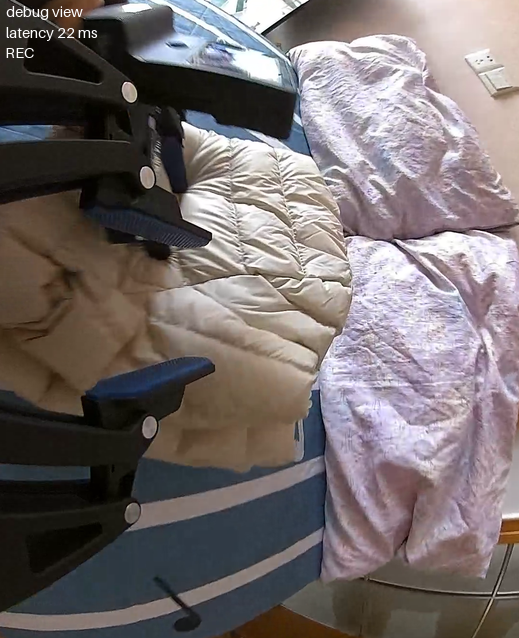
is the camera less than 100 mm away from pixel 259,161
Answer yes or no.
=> No.
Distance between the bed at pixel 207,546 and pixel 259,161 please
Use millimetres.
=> Approximately 392 mm.
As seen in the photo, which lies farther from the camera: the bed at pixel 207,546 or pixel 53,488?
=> The bed at pixel 207,546.
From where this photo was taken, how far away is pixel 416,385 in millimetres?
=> Approximately 340 mm.
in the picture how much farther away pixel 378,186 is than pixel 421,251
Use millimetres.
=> Approximately 60 mm.
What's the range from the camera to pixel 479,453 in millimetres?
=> Approximately 292 mm.
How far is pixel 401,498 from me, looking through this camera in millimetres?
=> Approximately 321 mm.
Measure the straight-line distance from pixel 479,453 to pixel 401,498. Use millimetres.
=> Approximately 123 mm.
